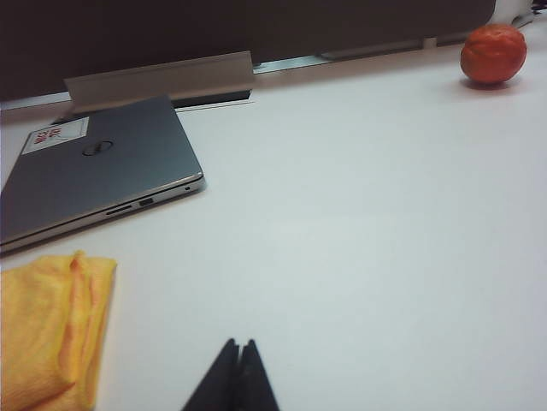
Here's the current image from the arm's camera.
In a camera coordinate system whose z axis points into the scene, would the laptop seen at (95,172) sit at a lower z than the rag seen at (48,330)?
no
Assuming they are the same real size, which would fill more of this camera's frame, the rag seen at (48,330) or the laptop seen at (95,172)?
the rag
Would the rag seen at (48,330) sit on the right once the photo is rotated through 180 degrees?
yes
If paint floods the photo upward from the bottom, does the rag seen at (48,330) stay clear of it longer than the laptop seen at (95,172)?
no
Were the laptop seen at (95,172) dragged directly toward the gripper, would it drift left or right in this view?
right
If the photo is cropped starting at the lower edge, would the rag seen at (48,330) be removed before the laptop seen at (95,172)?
yes
